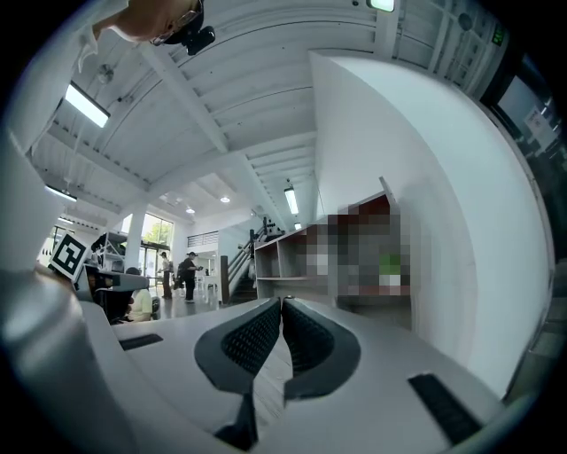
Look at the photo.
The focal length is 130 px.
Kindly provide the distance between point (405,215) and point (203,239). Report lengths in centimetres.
Approx. 575.6 cm

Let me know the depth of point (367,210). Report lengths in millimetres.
Approx. 427 mm

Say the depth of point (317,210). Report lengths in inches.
Approx. 117.4 in

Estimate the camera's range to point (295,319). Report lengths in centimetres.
Approx. 9.3 cm

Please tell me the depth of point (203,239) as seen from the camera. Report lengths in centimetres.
Approx. 479.8 cm

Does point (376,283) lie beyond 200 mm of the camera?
Yes

